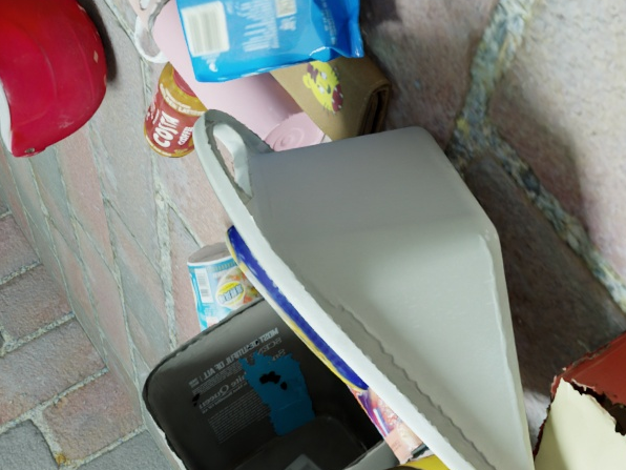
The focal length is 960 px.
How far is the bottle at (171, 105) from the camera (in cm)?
88.2
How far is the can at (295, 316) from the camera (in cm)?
64.3
